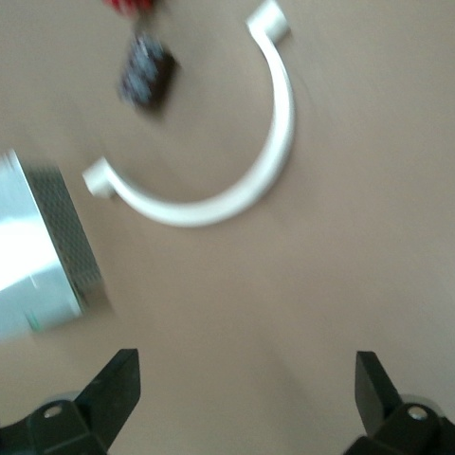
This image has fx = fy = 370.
Getting the fingertips onto the grey metal box located at x=26, y=251 requires moving 7.4 inches left, 1.3 inches up and 5.3 inches forward.
